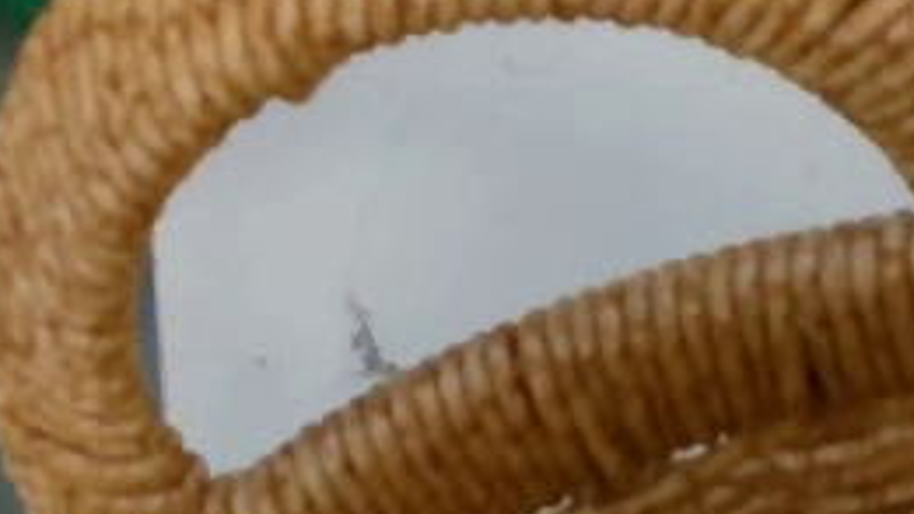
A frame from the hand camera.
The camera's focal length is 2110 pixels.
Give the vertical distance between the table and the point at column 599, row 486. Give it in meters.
0.080 m
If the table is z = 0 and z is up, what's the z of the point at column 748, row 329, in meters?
0.092 m
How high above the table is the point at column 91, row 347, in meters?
0.121 m
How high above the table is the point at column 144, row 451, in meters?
0.108 m
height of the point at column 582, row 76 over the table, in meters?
0.000 m
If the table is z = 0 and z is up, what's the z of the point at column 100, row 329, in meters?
0.122 m
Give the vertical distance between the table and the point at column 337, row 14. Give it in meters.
0.137 m
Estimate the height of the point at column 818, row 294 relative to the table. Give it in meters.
0.094 m
